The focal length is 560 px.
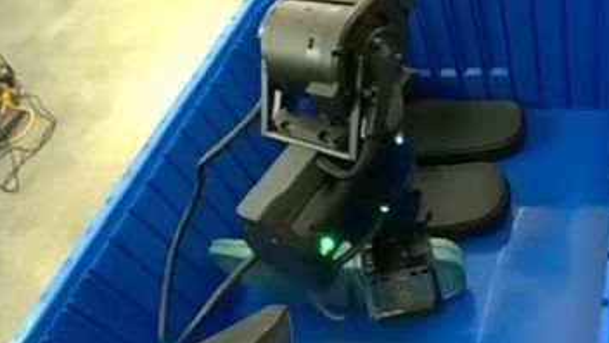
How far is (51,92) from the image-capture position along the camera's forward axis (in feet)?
9.836

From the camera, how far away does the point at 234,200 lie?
0.630 m

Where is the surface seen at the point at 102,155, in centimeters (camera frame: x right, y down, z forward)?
(-80.7, -5.7, 248.9)

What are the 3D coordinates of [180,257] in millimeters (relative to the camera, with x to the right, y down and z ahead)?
(-116, 84, 564)

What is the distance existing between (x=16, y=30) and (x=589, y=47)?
3.646 meters

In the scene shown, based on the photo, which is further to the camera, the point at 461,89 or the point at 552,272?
the point at 461,89

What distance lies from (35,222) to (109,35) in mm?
1189

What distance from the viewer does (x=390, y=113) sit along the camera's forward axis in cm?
34.9

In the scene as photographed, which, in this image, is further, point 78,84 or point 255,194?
point 78,84

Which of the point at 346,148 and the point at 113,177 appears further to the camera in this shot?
the point at 113,177

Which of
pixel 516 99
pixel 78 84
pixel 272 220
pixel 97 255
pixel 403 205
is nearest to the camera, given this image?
pixel 272 220

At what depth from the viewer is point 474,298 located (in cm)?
52.8

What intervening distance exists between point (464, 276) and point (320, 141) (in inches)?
9.82

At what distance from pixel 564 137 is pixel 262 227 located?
43.5 cm

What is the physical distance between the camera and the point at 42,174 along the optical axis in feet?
8.428

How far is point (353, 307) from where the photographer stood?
561 millimetres

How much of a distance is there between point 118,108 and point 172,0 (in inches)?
30.67

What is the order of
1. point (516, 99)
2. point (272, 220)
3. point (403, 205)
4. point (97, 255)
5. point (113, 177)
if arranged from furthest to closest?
point (113, 177), point (516, 99), point (97, 255), point (403, 205), point (272, 220)

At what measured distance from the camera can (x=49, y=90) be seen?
3006mm

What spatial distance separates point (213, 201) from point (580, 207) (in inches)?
15.02

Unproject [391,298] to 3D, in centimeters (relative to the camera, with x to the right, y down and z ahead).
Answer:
(6.4, 9.3, 40.1)

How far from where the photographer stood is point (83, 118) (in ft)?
8.941

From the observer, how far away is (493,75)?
64.2 centimetres
